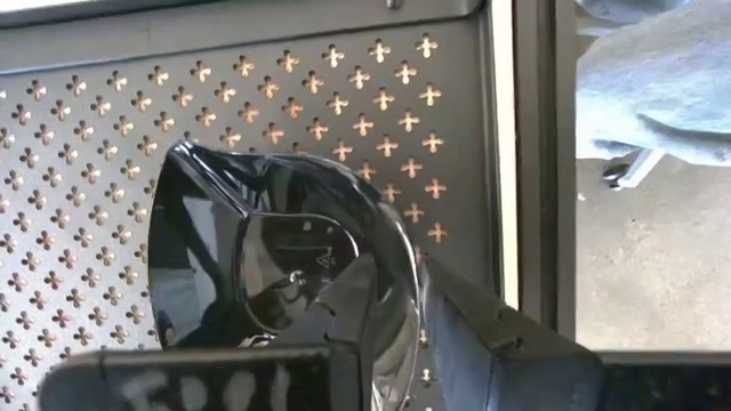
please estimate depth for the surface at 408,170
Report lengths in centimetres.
13.4 cm, roughly.

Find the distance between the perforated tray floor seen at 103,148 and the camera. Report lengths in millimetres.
Roughly 140 mm.

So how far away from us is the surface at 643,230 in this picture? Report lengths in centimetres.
89.9 cm.

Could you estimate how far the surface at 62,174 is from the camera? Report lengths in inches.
Its depth is about 5.6 in.

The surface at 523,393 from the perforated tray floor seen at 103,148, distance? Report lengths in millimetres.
Somewhere around 160 mm.

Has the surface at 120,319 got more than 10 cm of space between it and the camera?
Yes

